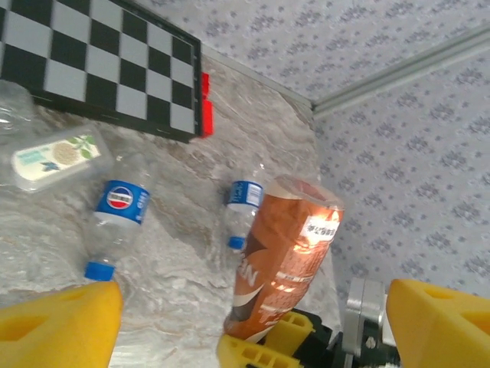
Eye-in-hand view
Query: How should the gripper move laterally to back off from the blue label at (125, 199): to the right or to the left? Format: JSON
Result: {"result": "right"}
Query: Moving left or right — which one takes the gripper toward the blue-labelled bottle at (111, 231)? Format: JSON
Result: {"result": "left"}
